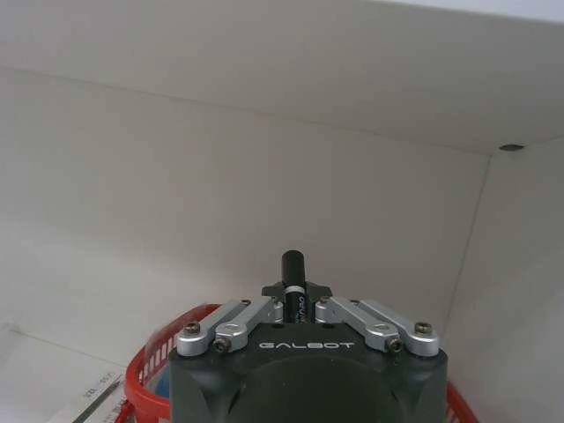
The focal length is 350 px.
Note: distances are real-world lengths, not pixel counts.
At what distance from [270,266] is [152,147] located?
0.189 metres

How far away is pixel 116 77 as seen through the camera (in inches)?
13.24

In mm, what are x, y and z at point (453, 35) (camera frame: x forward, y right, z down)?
(135, 69, -70)

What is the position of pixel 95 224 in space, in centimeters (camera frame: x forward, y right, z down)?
(41.2, -21.8, 1.2)

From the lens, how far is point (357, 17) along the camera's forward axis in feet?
0.446

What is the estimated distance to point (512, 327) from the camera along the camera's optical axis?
0.238 meters

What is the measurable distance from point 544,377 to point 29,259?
521 mm

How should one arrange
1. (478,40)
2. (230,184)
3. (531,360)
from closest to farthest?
(478,40) → (531,360) → (230,184)

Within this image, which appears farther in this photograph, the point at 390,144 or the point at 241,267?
the point at 241,267

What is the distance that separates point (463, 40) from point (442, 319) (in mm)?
295

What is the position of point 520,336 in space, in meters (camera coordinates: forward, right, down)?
(0.227, 0.161, 0.081)

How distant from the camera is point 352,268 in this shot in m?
0.365

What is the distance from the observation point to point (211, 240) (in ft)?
1.278

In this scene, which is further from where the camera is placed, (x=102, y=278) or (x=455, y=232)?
(x=102, y=278)

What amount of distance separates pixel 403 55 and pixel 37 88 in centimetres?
43.3

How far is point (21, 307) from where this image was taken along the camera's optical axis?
436 millimetres

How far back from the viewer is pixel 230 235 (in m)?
0.385

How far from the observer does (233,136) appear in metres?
0.375

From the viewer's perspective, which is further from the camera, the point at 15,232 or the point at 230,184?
the point at 15,232

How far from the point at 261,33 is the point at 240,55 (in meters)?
0.039

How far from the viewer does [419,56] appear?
6.23 inches

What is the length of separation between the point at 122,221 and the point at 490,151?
1.292ft

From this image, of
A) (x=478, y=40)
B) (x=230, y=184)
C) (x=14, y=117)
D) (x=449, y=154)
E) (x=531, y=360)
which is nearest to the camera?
(x=478, y=40)
